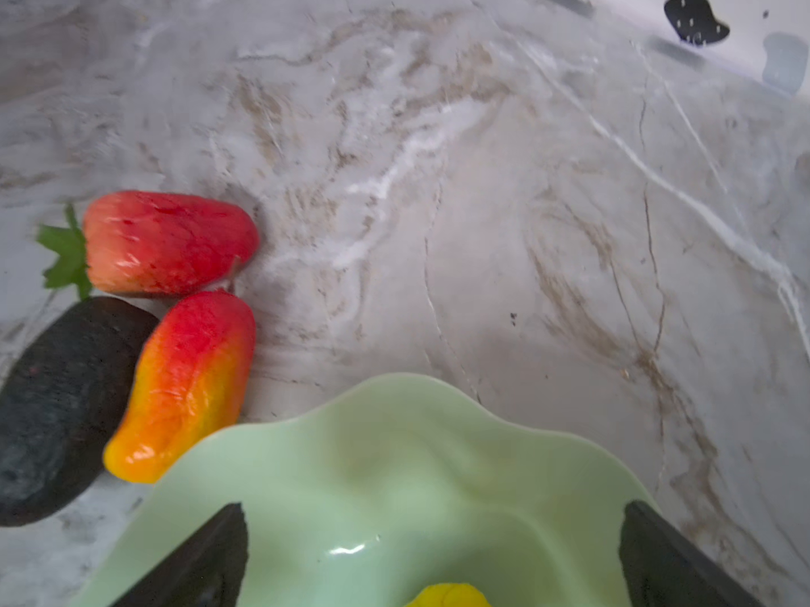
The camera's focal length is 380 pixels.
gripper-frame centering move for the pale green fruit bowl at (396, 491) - 0.6 in left, then 2.0 in down
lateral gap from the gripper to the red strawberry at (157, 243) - 5.0 in left
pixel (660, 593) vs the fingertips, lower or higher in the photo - lower
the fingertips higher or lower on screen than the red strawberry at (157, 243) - lower
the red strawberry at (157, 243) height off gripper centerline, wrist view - 1.2 in up
